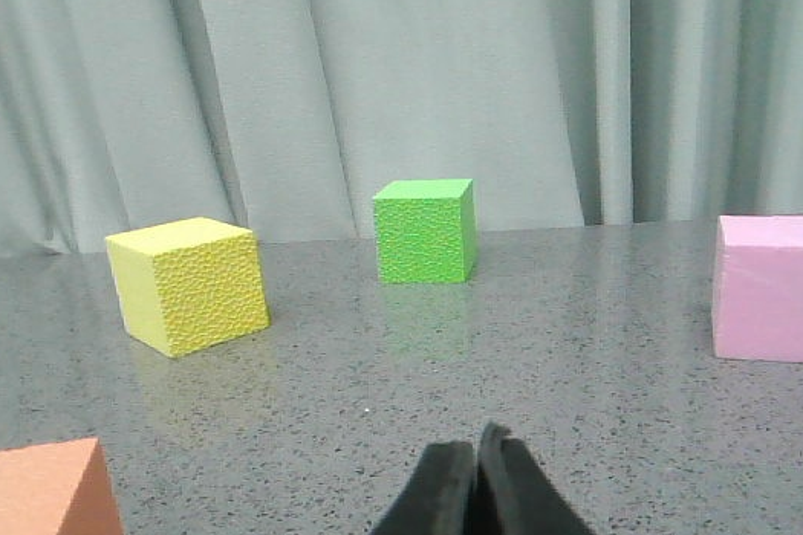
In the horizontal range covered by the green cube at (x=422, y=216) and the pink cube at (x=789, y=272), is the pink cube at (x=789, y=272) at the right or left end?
right
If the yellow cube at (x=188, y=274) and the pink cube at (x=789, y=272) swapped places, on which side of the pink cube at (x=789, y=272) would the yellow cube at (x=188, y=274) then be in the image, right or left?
right
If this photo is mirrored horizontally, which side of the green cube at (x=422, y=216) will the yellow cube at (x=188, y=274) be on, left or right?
right
